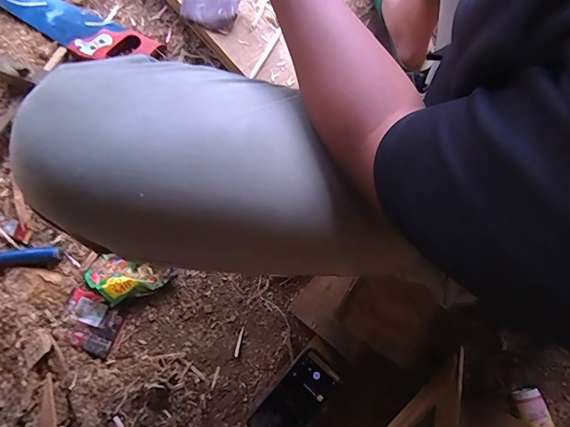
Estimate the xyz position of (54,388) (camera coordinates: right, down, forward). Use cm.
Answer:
(-34.9, 26.8, 62.4)

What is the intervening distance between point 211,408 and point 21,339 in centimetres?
31.7

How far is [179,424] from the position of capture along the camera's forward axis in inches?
24.15

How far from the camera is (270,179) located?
0.28m

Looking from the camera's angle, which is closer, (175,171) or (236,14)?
(175,171)

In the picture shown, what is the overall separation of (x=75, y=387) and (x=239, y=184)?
0.54 meters

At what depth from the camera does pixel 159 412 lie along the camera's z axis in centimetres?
62.0

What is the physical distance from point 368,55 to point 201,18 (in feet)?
1.67

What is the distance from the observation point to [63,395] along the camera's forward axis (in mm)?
627

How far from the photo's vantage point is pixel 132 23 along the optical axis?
2.472 feet

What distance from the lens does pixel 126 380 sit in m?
0.63

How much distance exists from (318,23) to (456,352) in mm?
512

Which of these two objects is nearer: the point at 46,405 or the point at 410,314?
the point at 410,314

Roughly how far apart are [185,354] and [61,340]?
193 millimetres

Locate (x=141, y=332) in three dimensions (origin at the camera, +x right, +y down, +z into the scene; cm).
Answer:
(-23.1, 19.5, 65.4)

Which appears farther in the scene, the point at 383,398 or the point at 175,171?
the point at 383,398

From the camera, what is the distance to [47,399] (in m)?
0.62

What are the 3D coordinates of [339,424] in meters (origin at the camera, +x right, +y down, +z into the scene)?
(0.084, 0.316, 0.562)

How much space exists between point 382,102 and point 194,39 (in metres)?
0.60

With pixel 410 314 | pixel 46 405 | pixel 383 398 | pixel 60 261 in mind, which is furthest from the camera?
pixel 60 261

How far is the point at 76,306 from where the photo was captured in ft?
2.15

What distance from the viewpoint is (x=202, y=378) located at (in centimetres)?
62.8

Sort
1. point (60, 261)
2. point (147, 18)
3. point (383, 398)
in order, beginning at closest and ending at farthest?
point (383, 398) → point (60, 261) → point (147, 18)
